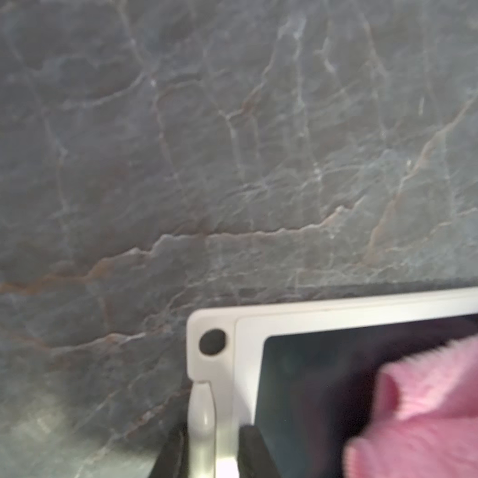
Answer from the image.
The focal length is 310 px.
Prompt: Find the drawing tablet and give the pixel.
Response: (245, 374)

